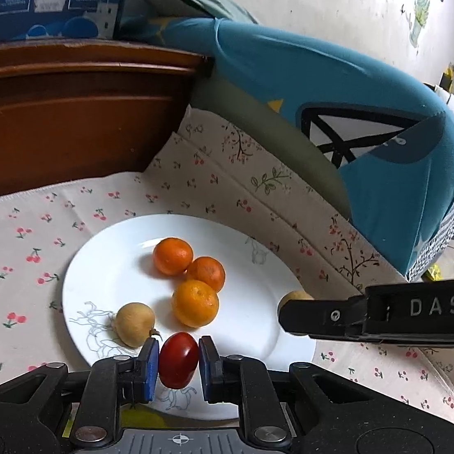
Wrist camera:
Query: In terms of the image's left and right, which way does the white plate @ <111, 273> go to reach the orange @ <195, 303>?
Result: right
Query: Check this for me: is the orange @ <195, 303> narrower than 20 mm? (Y/N)
Result: N
